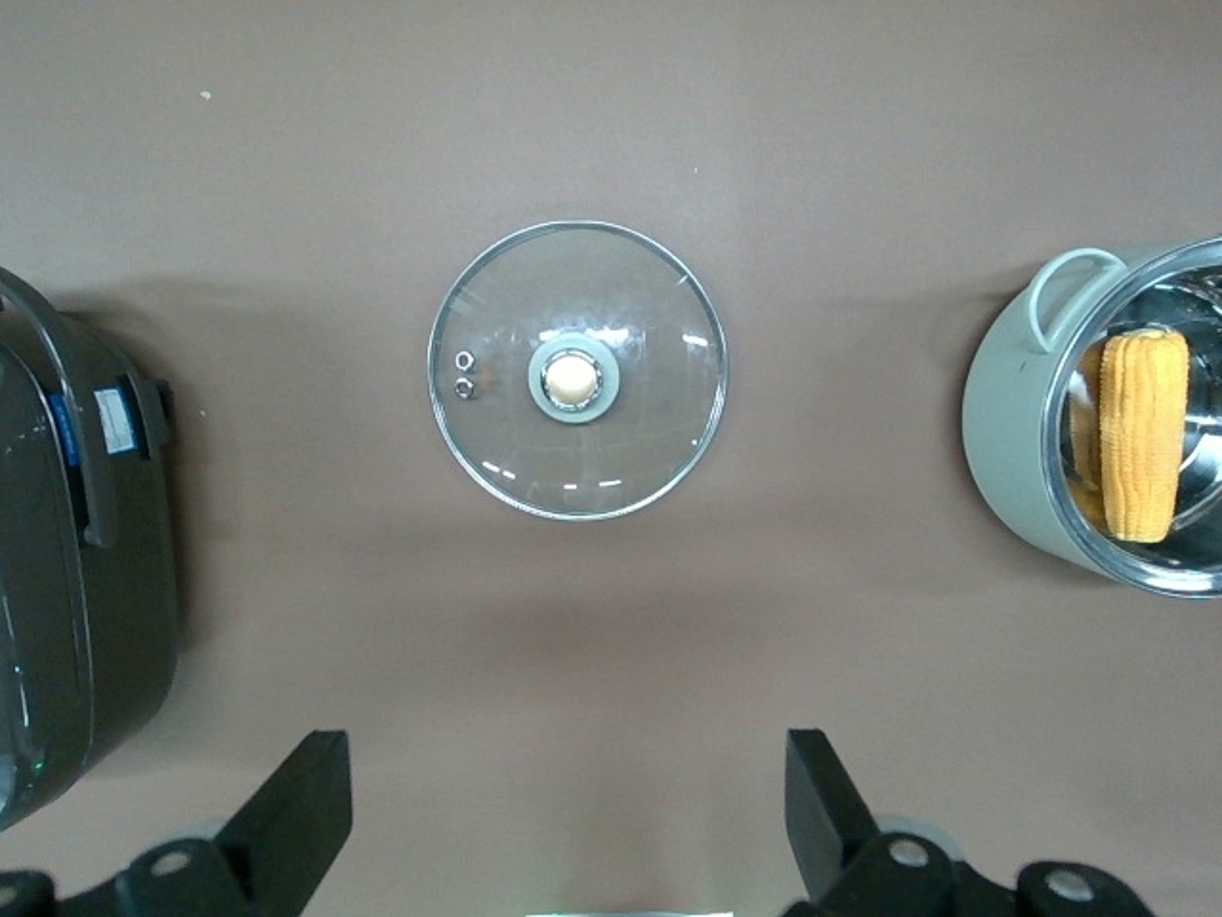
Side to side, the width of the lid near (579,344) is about 23.8 cm.
